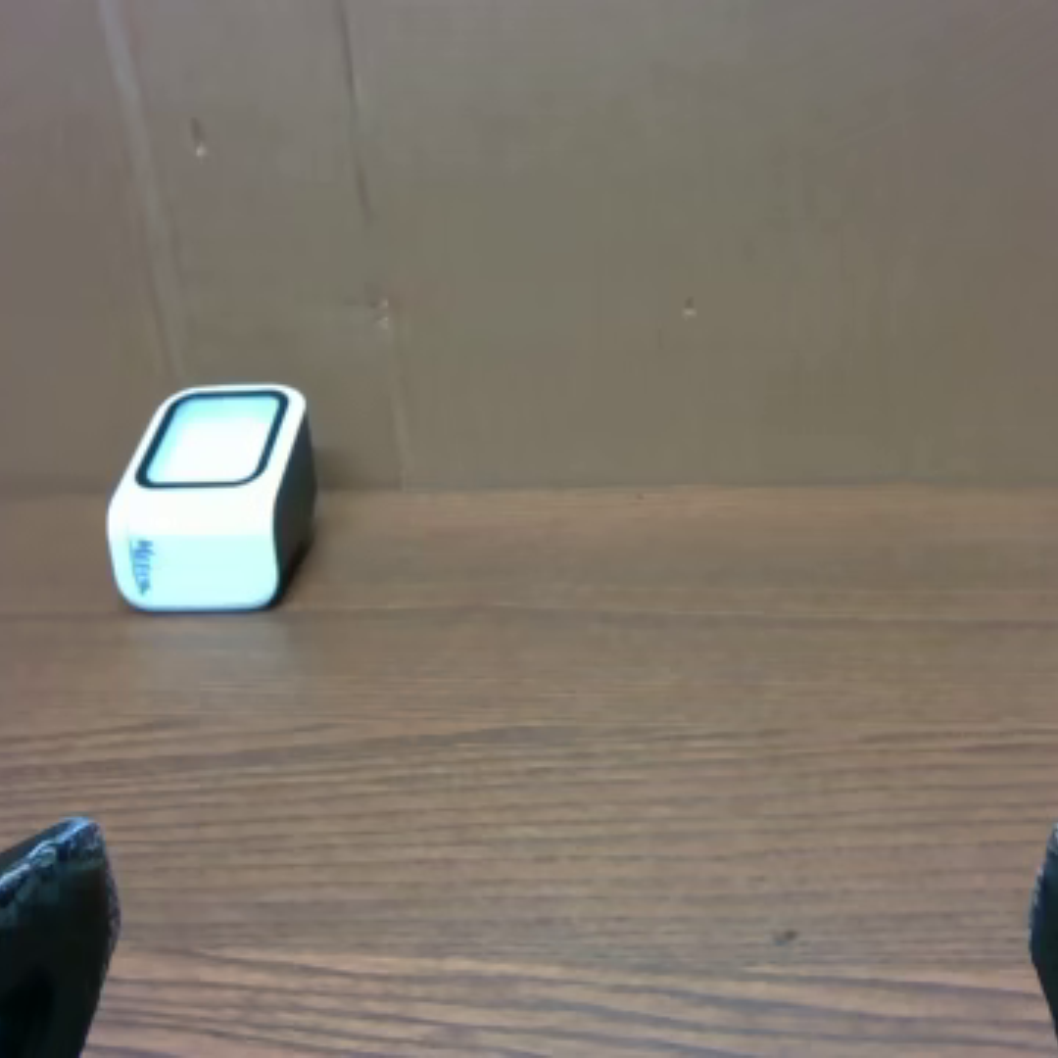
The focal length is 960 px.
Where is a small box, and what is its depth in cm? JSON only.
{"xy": [213, 501], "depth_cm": 49.7}
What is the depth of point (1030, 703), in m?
0.415
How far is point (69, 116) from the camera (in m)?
0.578
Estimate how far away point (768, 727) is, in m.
0.407
